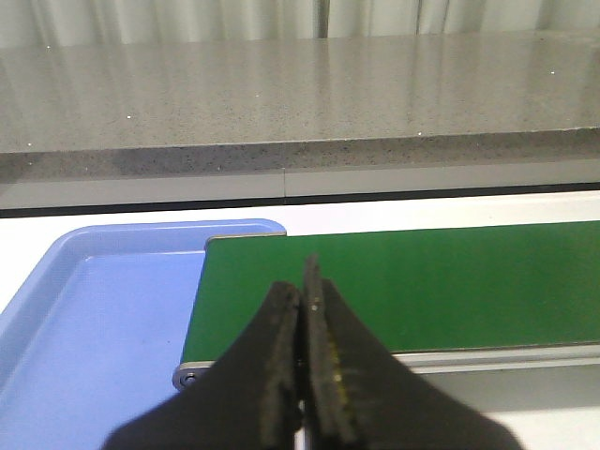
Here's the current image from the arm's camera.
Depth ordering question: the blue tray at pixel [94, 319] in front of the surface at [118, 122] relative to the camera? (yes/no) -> yes
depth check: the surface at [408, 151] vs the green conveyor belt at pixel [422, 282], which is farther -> the surface at [408, 151]
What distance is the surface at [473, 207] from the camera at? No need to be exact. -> 60 cm
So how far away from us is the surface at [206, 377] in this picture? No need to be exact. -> 7 cm
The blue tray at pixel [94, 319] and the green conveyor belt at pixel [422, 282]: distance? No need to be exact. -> 31 cm
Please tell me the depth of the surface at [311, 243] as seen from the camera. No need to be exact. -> 44 cm
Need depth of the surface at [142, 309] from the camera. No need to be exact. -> 46 cm
